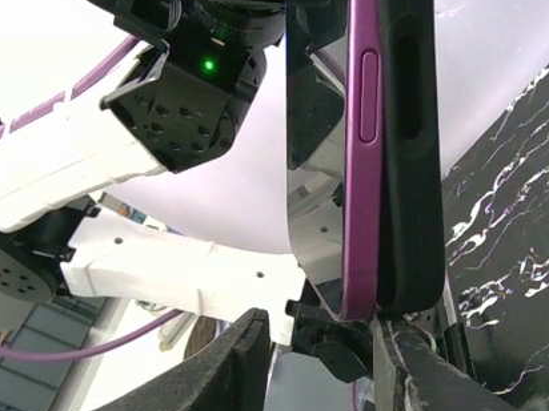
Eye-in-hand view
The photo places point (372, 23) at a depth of eleven centimetres.
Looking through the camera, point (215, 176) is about seventy-seven centimetres away.
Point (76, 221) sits forty-nine centimetres from the camera.
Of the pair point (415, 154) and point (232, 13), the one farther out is point (232, 13).
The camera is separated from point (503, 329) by forty-five centimetres.
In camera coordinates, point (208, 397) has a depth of nine centimetres.
